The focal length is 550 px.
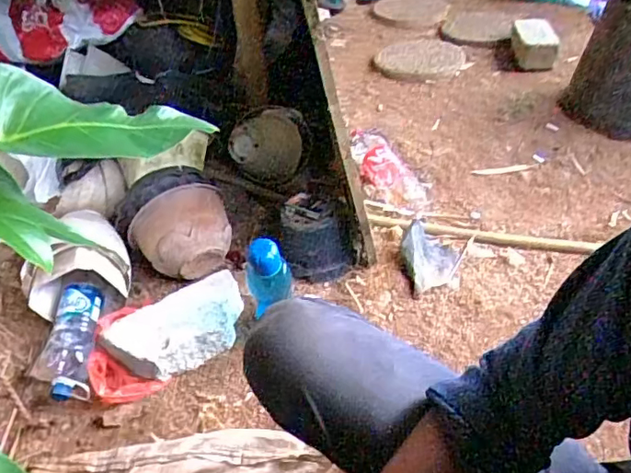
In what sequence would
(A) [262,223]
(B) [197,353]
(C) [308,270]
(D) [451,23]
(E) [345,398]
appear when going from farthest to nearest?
(D) [451,23], (A) [262,223], (C) [308,270], (B) [197,353], (E) [345,398]

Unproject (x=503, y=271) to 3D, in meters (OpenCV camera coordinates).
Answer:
(0.385, 0.071, 1.127)

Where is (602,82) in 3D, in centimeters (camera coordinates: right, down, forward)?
(71.1, -38.2, 136.7)

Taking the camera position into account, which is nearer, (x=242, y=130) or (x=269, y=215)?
(x=242, y=130)

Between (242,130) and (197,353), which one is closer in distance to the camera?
(197,353)

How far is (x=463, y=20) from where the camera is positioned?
190.4 centimetres

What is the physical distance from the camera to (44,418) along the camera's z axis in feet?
3.189

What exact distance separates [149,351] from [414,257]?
0.526 metres

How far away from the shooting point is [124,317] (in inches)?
40.29

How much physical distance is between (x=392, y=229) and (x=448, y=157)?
0.979 ft

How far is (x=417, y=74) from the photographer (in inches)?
64.39

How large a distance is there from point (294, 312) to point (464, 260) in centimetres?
70.6

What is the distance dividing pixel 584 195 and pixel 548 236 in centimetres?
16.9

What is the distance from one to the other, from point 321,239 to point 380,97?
2.178 feet

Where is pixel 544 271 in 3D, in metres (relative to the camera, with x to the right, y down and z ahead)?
(0.461, 0.069, 1.107)

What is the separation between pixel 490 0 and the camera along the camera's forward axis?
198.1 centimetres

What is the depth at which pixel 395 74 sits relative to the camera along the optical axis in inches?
64.99

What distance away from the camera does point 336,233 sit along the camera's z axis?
3.617ft

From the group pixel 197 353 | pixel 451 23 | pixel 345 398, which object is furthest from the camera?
pixel 451 23

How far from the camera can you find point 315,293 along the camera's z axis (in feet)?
3.690

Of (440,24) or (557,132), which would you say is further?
(440,24)

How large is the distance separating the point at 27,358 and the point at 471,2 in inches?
71.23

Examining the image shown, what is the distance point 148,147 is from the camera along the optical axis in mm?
484
